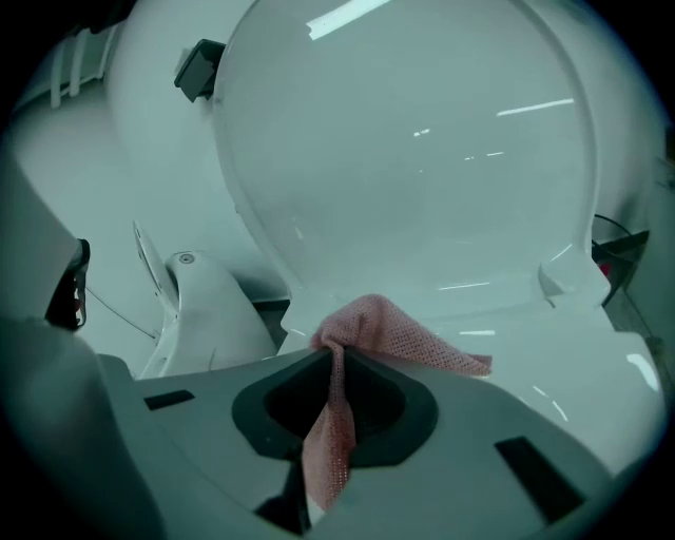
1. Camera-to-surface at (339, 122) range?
99 mm
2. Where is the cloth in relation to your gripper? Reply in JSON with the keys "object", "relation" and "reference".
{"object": "cloth", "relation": "in", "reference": "gripper"}
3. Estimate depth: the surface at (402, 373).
66 mm
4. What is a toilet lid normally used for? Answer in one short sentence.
It is used to cover the toilet when it is not in use.
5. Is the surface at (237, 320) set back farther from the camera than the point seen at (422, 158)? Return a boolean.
true
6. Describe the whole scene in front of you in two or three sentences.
A pink, textured cloth hangs from the gripper in front of a glossy white toilet with its large rounded lid up. To the left is another smooth white object with a small round detail on it, and a dark device is near the upper left edge of the lid. The picture has a greenish tint and dark, rounded corners.
